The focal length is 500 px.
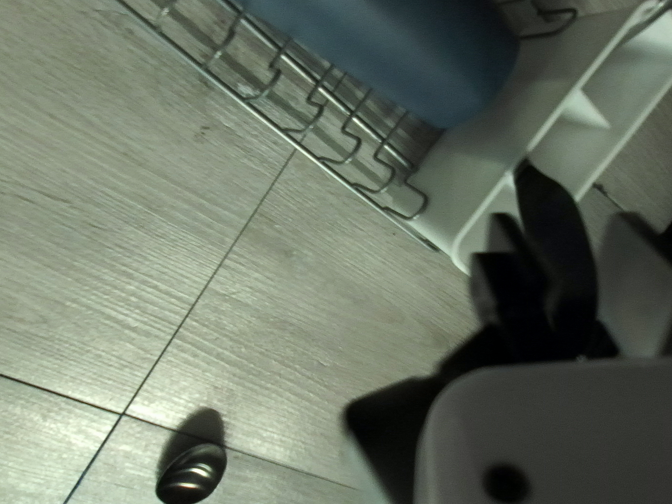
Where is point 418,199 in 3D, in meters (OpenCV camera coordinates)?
(0.048, -0.031, 0.291)

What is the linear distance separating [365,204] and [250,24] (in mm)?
125

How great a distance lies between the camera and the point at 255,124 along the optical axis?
0.293 meters

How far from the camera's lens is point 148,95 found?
0.273 metres

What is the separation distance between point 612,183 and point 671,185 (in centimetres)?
6.4

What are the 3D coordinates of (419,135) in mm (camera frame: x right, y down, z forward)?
(54, -75, 320)

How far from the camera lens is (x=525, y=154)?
0.750ft

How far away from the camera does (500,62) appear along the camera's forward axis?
24.5 centimetres

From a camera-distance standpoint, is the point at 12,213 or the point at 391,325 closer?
the point at 12,213

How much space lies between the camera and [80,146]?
27.3 cm

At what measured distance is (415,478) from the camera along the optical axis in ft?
0.297

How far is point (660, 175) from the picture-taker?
1.297 feet

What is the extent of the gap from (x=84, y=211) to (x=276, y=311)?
5.01 inches

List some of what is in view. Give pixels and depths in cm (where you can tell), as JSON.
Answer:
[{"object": "dark utensil", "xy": [557, 220]}, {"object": "white holder", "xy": [490, 159], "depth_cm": 24.8}]

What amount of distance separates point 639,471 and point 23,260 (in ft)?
0.996

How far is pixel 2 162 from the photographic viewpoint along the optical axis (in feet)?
0.871

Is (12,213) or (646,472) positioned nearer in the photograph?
(646,472)

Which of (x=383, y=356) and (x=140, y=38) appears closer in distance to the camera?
(x=140, y=38)
